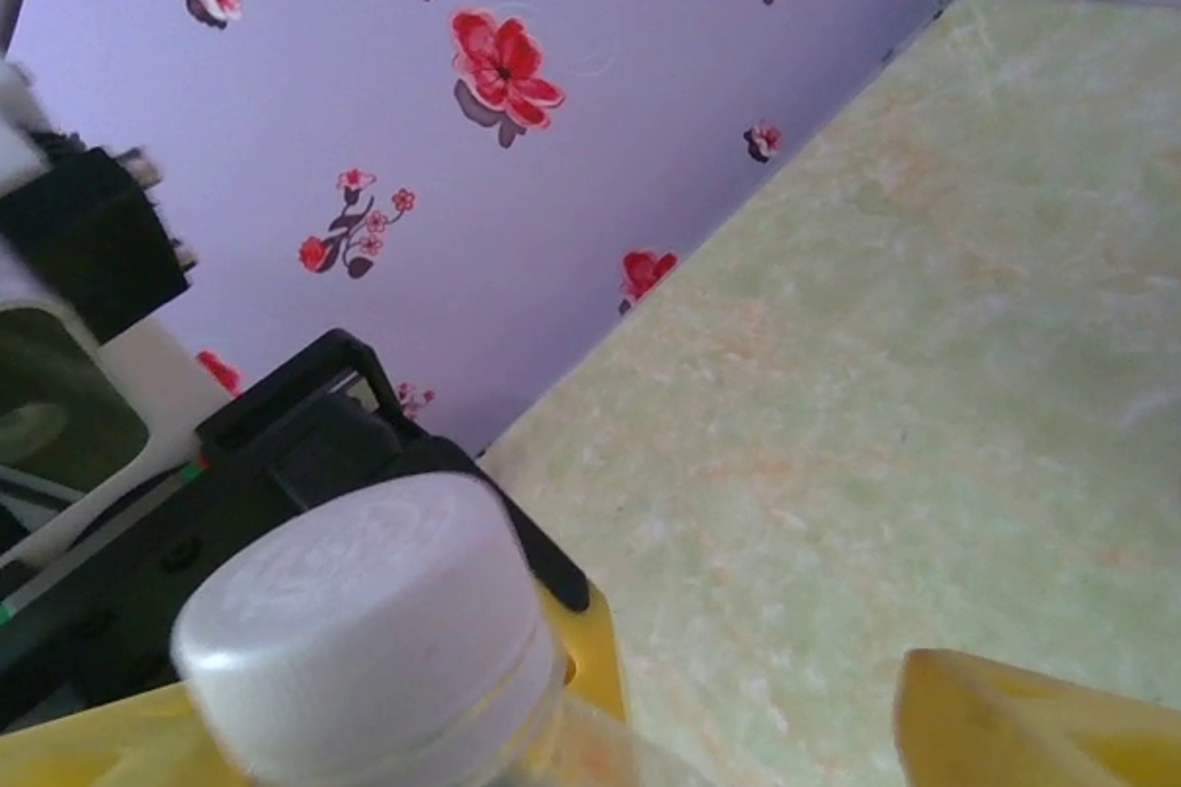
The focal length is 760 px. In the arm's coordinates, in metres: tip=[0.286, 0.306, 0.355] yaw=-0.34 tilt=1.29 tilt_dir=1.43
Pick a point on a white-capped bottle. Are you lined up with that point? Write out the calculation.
White-capped bottle: at (371, 661)
Where the gripper would land if lowered vertically: (593, 695)
Gap right in the picture ≈ 0.007 m (measured parallel to the ground, though from here the point appears left of the landing spot)
Gap up in the picture ≈ -0.013 m (measured parallel to the ground, though from here the point appears above the landing spot)
Picture right, in the arm's axes = (cos(yaw), sin(yaw)) = (cos(-0.34), sin(-0.34)) = (0.943, -0.333)
Picture up, in the arm's axes = (-sin(yaw), cos(yaw)) = (0.333, 0.943)
Move = gap right × picture right + gap up × picture up = 0.007 × (0.943, -0.333) + (-0.013) × (0.333, 0.943) = (0.002, -0.015) m
Goal = tip + move = (0.286, 0.306) + (0.002, -0.015) = (0.288, 0.291) m
Distance to move = √(0.002² + (-0.015)²) = 0.015 m
Lined up (within 0.02 m)? 0.015 < 0.02, so yes
